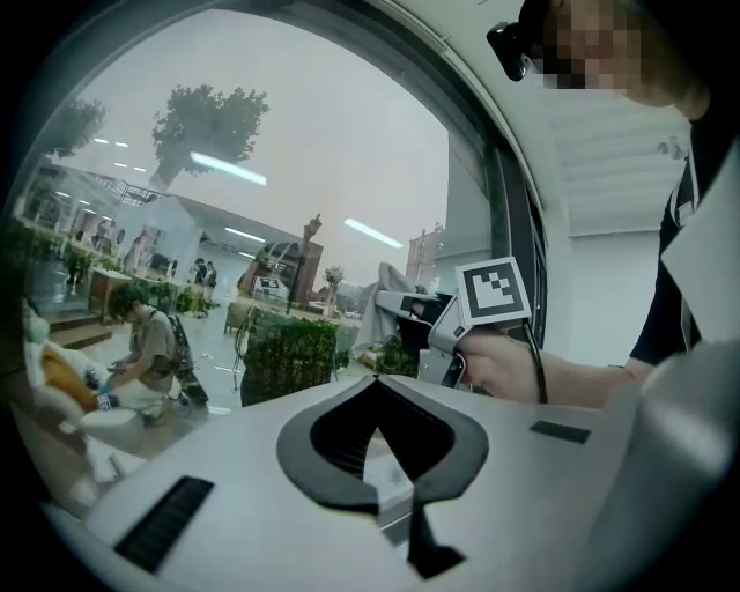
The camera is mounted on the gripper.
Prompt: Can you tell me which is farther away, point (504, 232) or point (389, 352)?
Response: Point (504, 232).

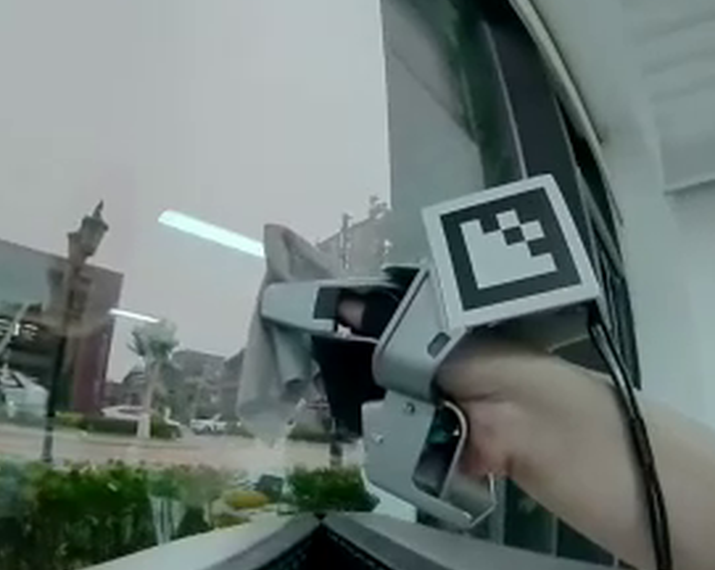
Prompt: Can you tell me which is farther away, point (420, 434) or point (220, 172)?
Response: Point (220, 172).

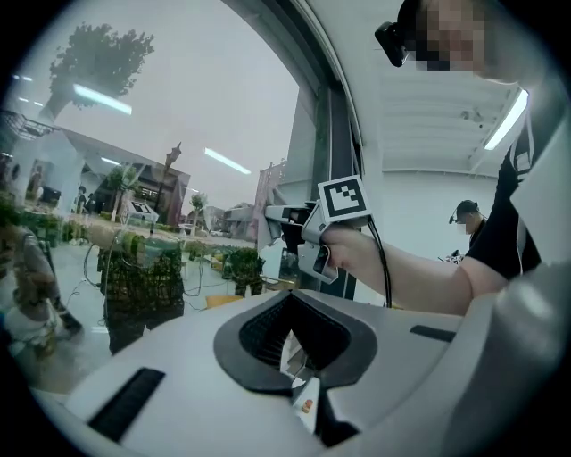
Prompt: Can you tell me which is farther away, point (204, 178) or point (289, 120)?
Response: Point (289, 120).

